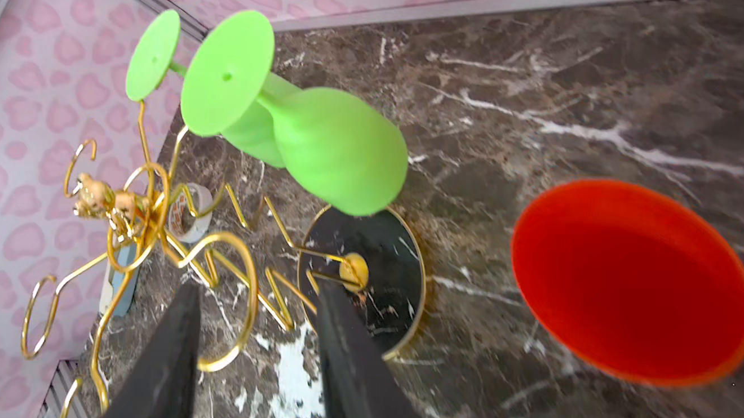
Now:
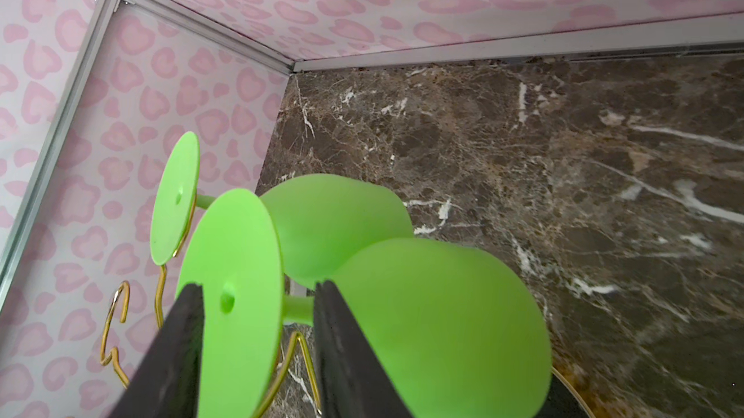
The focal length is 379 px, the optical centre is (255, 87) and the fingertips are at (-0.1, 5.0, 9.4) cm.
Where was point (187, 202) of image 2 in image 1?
[164, 64]
